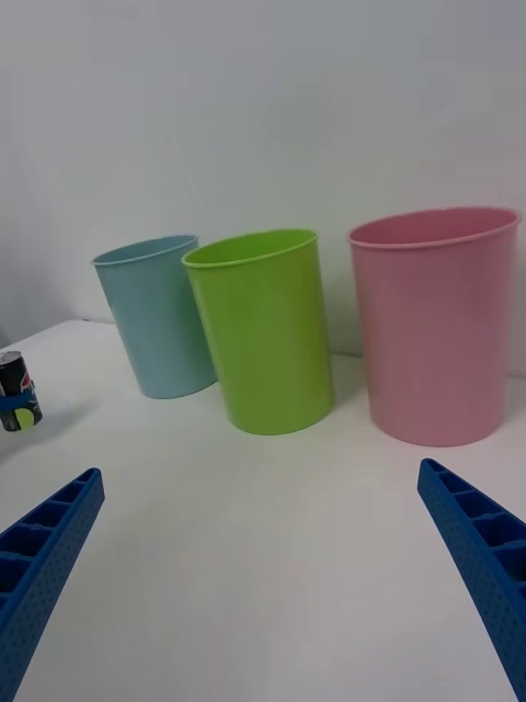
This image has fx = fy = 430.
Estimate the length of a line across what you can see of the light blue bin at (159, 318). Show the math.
Real size: about 25.9 cm
Opposite edges: (143, 241), (178, 396)
Size in pixels = sqrt((178 - 143)^2 + (396 - 241)^2) = 159 px
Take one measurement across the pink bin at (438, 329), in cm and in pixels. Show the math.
Real size: about 24.8 cm
Opposite edges: (432, 211), (454, 445)
Size in pixels = sqrt((454 - 432)^2 + (445 - 211)^2) = 235 px
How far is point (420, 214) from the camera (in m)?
0.46
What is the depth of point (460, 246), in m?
0.34
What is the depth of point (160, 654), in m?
0.32
